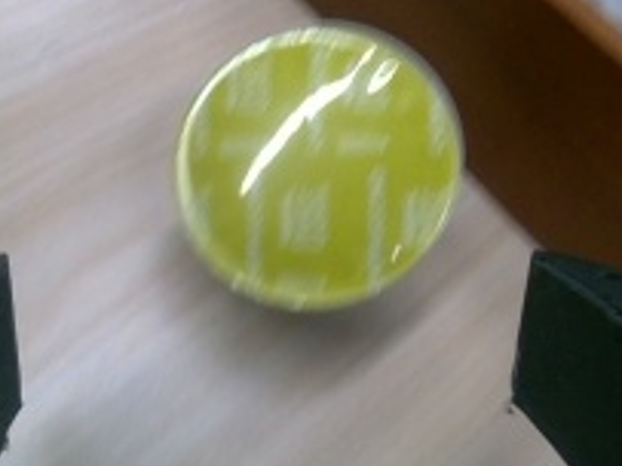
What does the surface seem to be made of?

It looks like light wood or a wood-grain laminate.

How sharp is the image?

It is fairly blurry and low in detail.

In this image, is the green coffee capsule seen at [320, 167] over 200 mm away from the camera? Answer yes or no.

No

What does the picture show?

A shiny, round yellow-green object with a pale woven-looking pattern sits on a light wood-grain surface between two dark gripper fingers, with something brown in the upper right corner.

